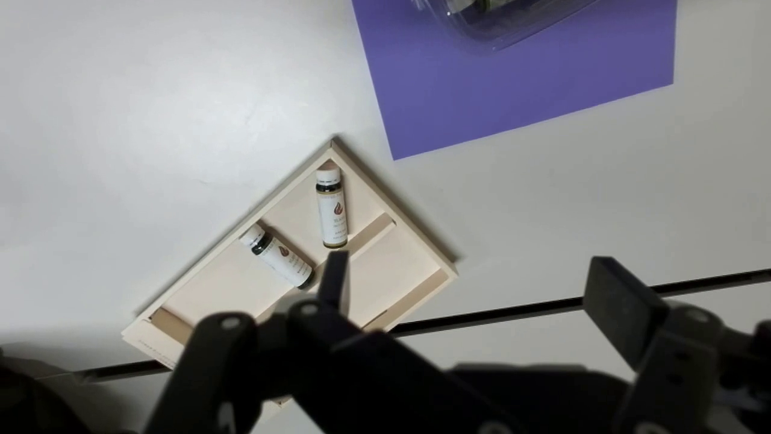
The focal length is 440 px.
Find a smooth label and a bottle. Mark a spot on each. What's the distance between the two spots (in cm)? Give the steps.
Smooth label: pixel (277, 255), depth ≈ 41.5 cm
Bottle: pixel (258, 240), depth ≈ 40.9 cm
Difference in the image plane ≈ 2.2 cm
Depth difference = 41.5 - 40.9 = 0.6 cm
Straight-line distance = √(difference in the image plane² + depth difference²) = √(2.2² + 0.6²) = 2.3 cm
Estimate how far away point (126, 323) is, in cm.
45.3
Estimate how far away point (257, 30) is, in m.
0.35
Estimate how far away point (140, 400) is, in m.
0.50
